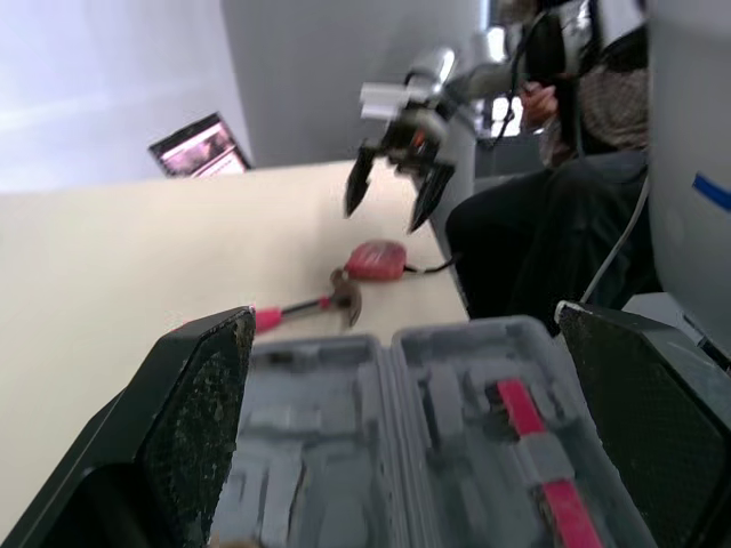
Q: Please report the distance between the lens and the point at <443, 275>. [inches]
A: Looks like 17.1in.
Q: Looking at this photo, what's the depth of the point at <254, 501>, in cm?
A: 24.7cm.
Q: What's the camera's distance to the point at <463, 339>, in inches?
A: Somewhere near 13.2in.
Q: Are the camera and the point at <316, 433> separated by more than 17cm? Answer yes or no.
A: Yes.
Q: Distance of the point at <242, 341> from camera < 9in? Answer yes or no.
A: Yes.
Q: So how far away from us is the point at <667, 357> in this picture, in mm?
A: 69mm, roughly.
